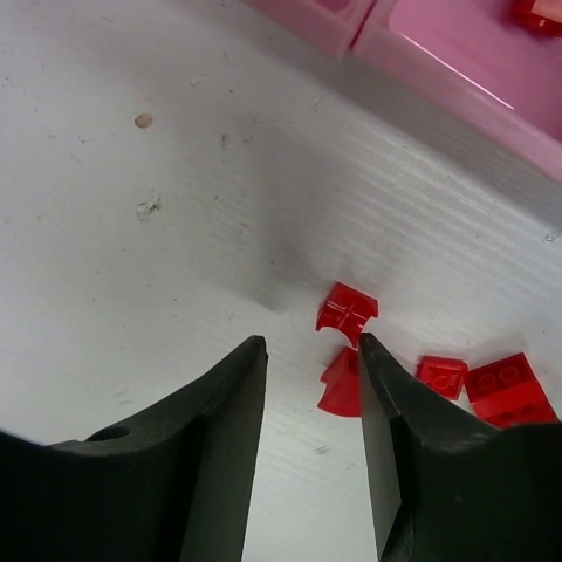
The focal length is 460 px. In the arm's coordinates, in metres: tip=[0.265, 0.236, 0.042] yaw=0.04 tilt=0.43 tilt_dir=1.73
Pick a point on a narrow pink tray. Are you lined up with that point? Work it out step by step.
Narrow pink tray: pixel (329, 24)
Going straight down, the gripper lands at: (315, 321)
Error right in the picture ≈ 0.010 m
Error up in the picture ≈ 0.086 m
Picture right, in the arm's axes = (cos(yaw), sin(yaw)) = (cos(0.04), sin(0.04)) = (0.999, 0.040)
Picture up, in the arm's axes = (-sin(yaw), cos(yaw)) = (-0.040, 0.999)
Move = error right · picture right + error up · picture up = 0.010 · (0.999, 0.040) + 0.086 · (-0.040, 0.999) = (0.007, 0.086) m
New position = tip + move = (0.265, 0.236) + (0.007, 0.086) = (0.272, 0.322) m
Distance to move = √(0.007² + 0.086²) = 0.086 m
Lined up (within 0.02 m)? 0.086 ≥ 0.02, so no
